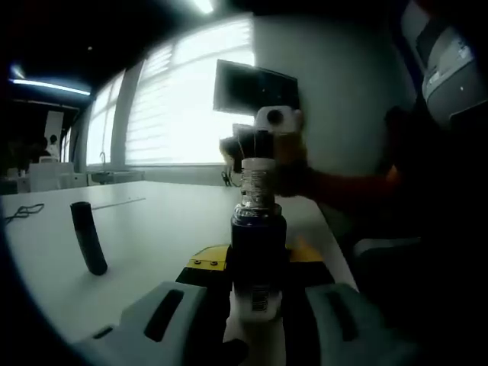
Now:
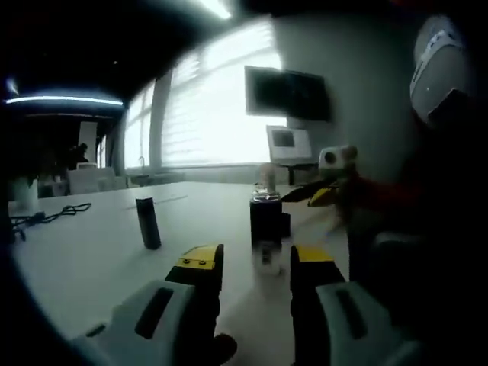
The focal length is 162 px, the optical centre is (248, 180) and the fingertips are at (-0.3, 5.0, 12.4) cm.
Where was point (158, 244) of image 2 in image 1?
[104, 267]
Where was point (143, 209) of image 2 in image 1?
[81, 219]
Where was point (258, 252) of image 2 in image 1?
[245, 296]
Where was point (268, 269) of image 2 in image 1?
[260, 315]
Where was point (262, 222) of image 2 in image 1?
[251, 255]
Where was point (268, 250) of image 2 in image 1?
[263, 295]
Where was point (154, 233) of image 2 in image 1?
[97, 253]
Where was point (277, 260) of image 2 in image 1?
[273, 303]
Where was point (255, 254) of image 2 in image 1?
[241, 299]
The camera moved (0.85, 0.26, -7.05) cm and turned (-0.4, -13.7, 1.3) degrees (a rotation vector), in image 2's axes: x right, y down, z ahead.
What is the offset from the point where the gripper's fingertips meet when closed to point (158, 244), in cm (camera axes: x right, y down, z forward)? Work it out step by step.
In image 1: (104, 267)
Lens distortion: too large to triangulate
Depth ≈ 23.2 cm
Right of the camera ≈ -15.7 cm
Down from the camera ≈ 11.2 cm
Offset = (right, down, depth) - fingertips = (-15.7, 11.2, 23.2) - (-0.3, 5.0, 12.4) = (-15.4, 6.2, 10.8) cm
Between the fingers? no
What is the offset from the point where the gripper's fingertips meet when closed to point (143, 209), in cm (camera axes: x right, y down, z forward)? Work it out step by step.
In image 1: (81, 219)
Lens distortion: too large to triangulate
Depth ≈ 20.7 cm
Right of the camera ≈ -16.1 cm
Down from the camera ≈ 4.5 cm
Offset = (right, down, depth) - fingertips = (-16.1, 4.5, 20.7) - (-0.3, 5.0, 12.4) = (-15.8, -0.5, 8.3) cm
Between the fingers? no
